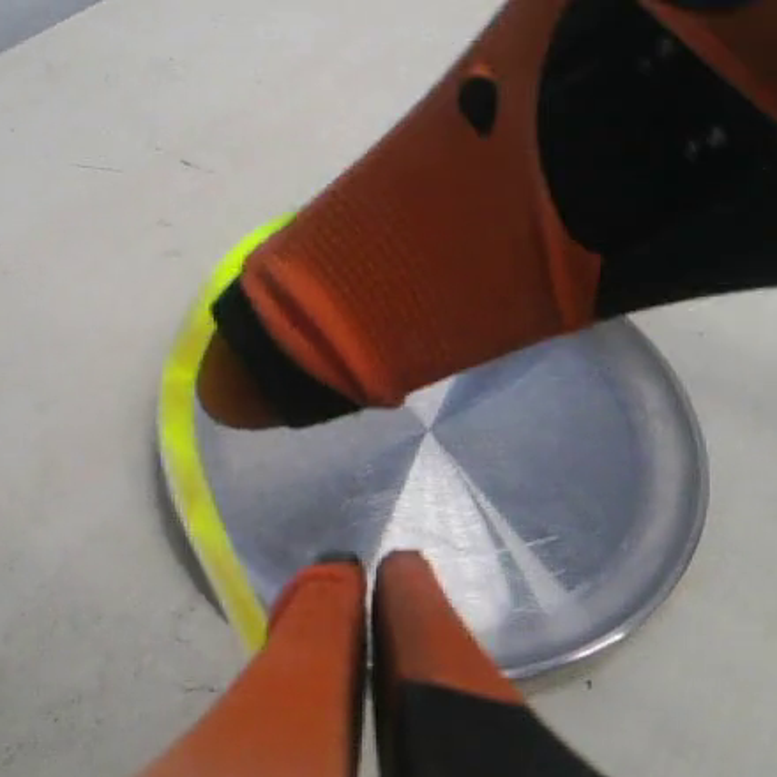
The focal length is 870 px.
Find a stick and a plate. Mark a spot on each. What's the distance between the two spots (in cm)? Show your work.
Stick: at (168, 415), depth ≈ 42.0 cm
Plate: at (599, 493), depth ≈ 42.1 cm
Gap across the image ≈ 21.2 cm
Depth gap = 42.1 - 42.0 = 0.1 cm
Straight-line distance = √(gap across the image² + depth gap²) = √(21.2² + 0.1²) = 21.2 cm
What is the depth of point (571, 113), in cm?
14.7
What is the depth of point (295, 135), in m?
0.587
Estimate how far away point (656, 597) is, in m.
0.381
